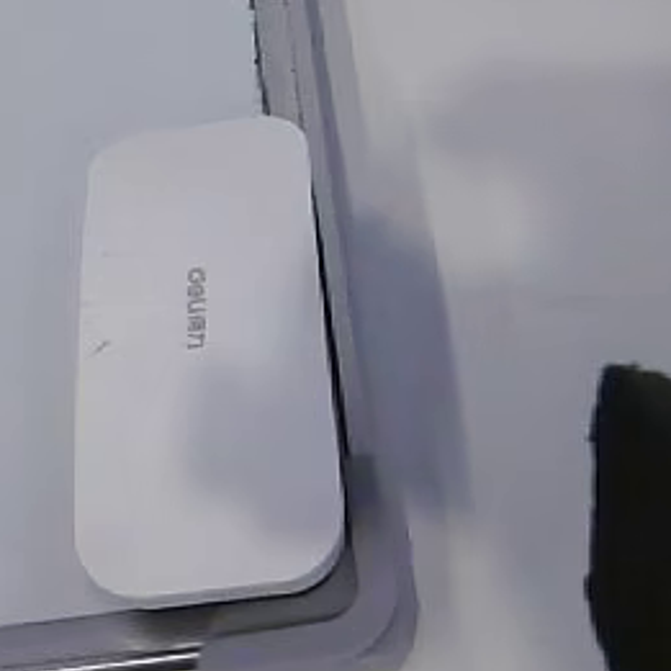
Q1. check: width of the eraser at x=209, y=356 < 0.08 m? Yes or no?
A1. yes

